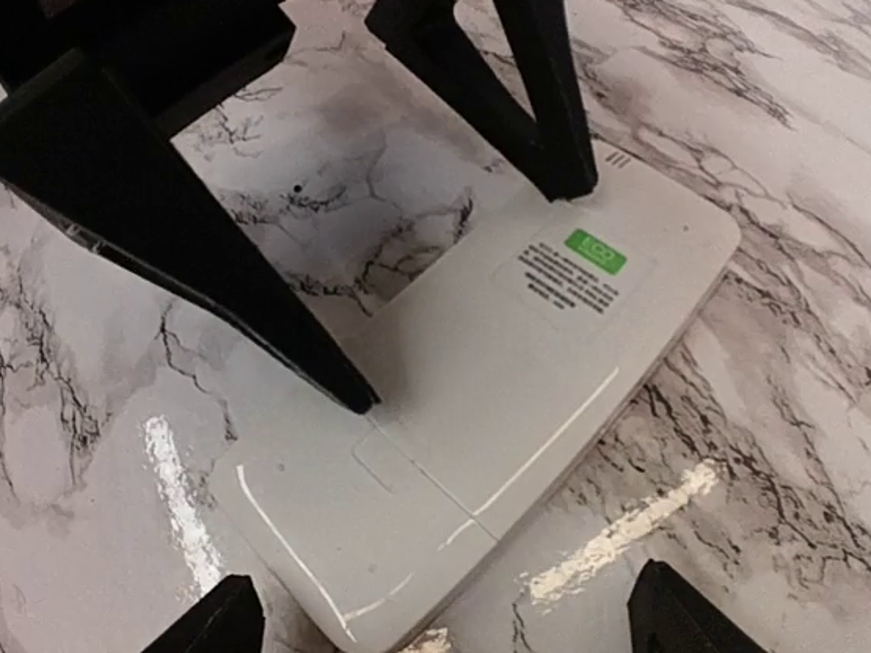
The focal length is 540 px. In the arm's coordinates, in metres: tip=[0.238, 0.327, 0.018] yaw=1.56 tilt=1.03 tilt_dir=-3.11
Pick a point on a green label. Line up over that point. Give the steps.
Green label: at (583, 244)
Where the gripper would land: (448, 601)
Gap right in the image ~ 0.035 m
Gap up in the image ~ 0.077 m
Image right, in the arm's axes = (cos(yaw), sin(yaw)) = (cos(1.56), sin(1.56)) = (0.011, 1.000)
Image up, in the arm's axes = (-sin(yaw), cos(yaw)) = (-1.000, 0.011)
Move = gap right * image right + gap up * image up = 0.035 * (0.011, 1.000) + 0.077 * (-1.000, 0.011) = (-0.077, 0.036) m
Goal = tip + move = (0.238, 0.327) + (-0.077, 0.036) = (0.161, 0.363) m
Length of the move = sqrt((-0.077)**2 + 0.036**2) = 0.085 m
Already lined up (within 0.02 m)? 0.085 >= 0.02, so no
